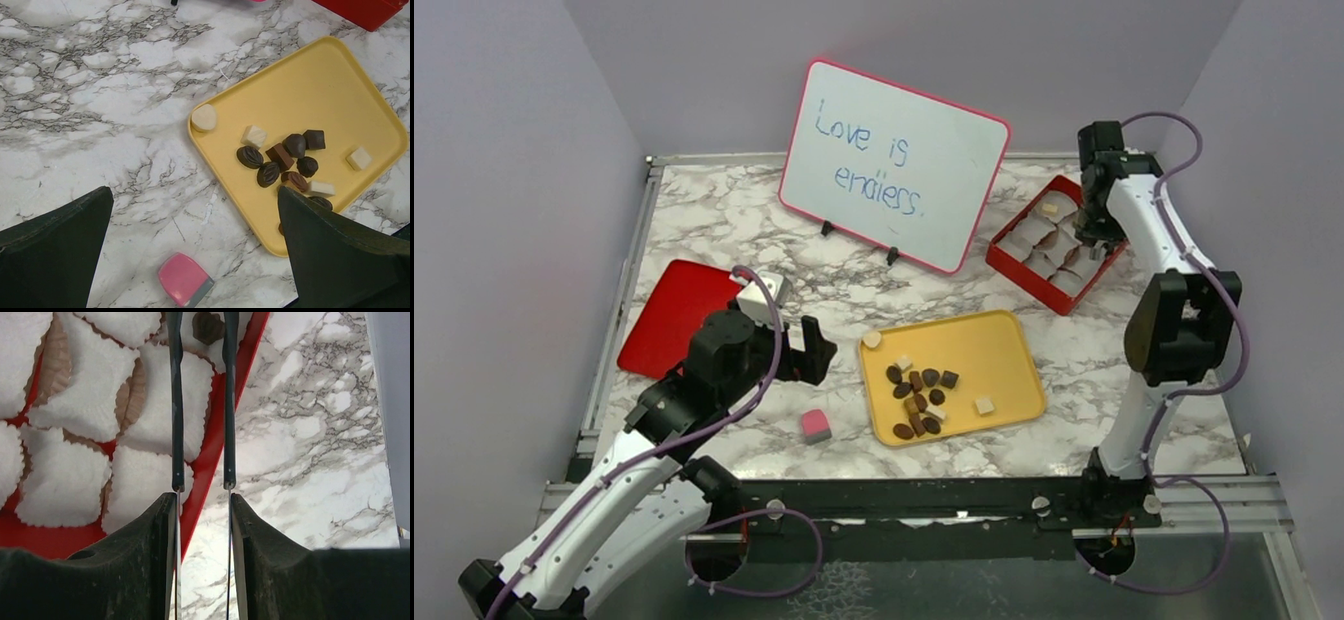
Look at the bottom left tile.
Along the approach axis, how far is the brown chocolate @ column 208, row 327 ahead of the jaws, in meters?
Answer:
0.140
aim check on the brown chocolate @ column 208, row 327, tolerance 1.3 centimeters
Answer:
nope
